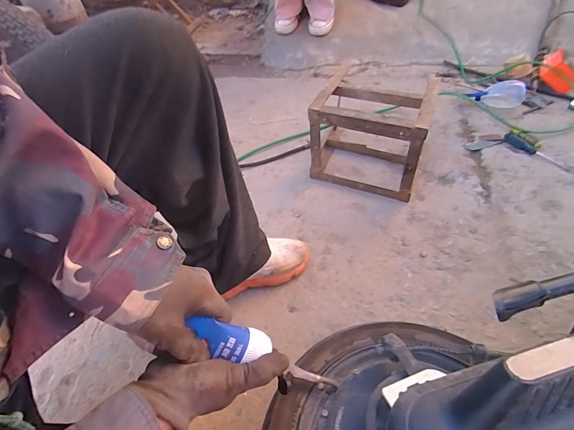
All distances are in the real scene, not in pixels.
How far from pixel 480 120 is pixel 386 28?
0.642 metres

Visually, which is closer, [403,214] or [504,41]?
[403,214]

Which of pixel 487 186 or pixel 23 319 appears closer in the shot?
pixel 23 319

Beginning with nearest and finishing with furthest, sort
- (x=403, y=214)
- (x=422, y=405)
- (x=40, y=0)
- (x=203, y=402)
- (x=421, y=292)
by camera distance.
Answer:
1. (x=422, y=405)
2. (x=203, y=402)
3. (x=421, y=292)
4. (x=403, y=214)
5. (x=40, y=0)

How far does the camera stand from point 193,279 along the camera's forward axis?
340 millimetres

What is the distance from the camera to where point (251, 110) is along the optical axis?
4.029ft

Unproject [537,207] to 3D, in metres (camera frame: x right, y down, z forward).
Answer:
(0.616, -0.018, 0.802)

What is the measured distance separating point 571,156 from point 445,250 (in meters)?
0.520

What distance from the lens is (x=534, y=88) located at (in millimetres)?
1128

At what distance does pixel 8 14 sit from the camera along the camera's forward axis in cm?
78.2

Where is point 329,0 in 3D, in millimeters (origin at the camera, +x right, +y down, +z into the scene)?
(172, -880, 1335)

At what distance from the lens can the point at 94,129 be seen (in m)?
0.335

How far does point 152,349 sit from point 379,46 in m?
1.452

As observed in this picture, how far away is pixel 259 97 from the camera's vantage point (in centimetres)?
127.3

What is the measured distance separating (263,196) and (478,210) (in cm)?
54.8

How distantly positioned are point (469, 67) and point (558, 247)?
2.944ft

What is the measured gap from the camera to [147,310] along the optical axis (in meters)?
0.309

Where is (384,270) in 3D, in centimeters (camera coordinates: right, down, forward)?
(21.4, 12.1, 71.6)

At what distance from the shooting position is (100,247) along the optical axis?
0.966ft

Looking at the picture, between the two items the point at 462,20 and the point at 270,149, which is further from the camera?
the point at 462,20

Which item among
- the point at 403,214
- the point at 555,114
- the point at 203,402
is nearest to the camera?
the point at 203,402

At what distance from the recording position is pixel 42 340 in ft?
0.994

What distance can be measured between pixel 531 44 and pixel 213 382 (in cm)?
160.8
